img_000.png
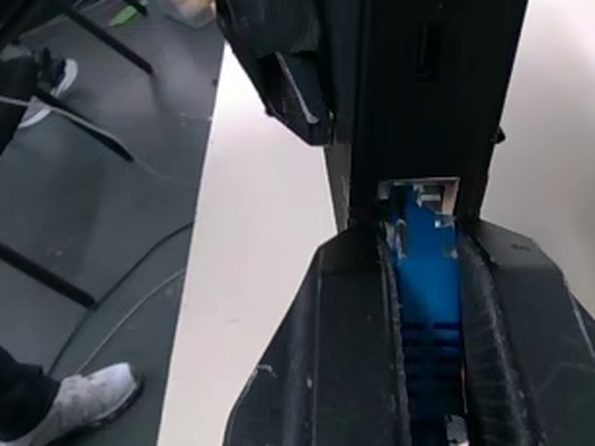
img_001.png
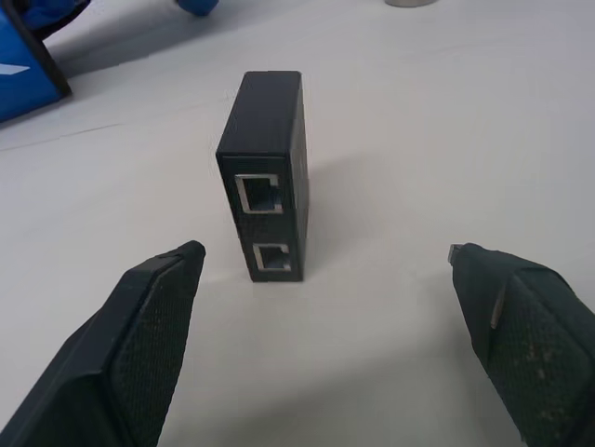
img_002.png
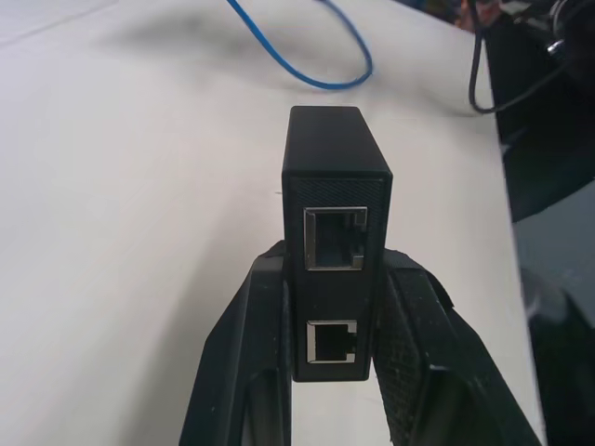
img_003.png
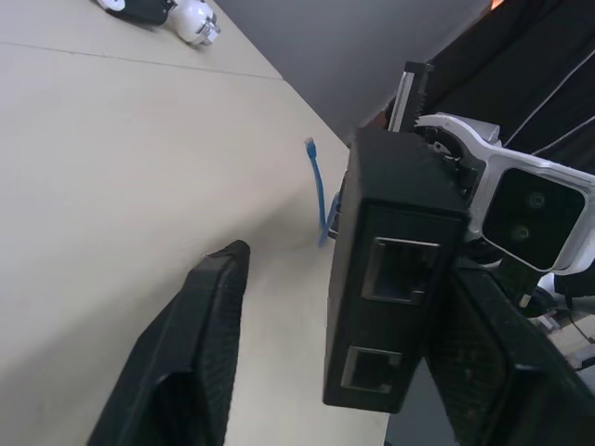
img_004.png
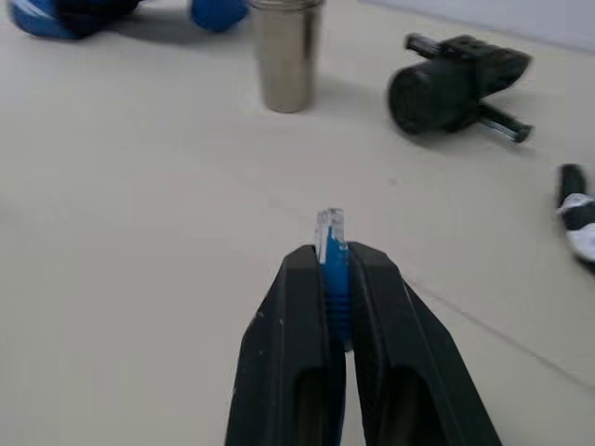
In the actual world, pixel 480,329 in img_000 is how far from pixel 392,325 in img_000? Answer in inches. 0.3
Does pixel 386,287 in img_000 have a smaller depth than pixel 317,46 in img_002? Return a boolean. true
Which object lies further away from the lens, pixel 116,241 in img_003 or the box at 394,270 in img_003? pixel 116,241 in img_003
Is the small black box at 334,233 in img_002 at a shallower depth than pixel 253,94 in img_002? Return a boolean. true
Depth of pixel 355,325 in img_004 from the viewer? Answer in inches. 3.0
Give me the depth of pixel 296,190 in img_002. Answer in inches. 2.7
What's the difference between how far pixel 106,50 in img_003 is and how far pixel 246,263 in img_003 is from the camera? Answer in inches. 8.7
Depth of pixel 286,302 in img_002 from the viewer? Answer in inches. 2.8
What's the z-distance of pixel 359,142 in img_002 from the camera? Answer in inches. 3.2
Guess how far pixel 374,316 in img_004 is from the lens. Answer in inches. 2.6
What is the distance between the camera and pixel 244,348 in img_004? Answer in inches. 2.6
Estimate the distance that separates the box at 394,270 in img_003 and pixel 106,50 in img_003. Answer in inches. 14.0
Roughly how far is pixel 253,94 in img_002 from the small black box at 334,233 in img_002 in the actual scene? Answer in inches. 9.6
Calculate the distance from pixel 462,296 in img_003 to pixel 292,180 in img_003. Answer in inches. 14.0
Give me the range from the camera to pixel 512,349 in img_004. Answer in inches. 6.8
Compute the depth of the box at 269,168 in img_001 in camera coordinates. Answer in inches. 3.6
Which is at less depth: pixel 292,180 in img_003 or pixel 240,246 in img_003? pixel 240,246 in img_003
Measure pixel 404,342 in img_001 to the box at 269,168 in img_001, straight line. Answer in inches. 2.3
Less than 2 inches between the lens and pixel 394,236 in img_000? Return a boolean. false
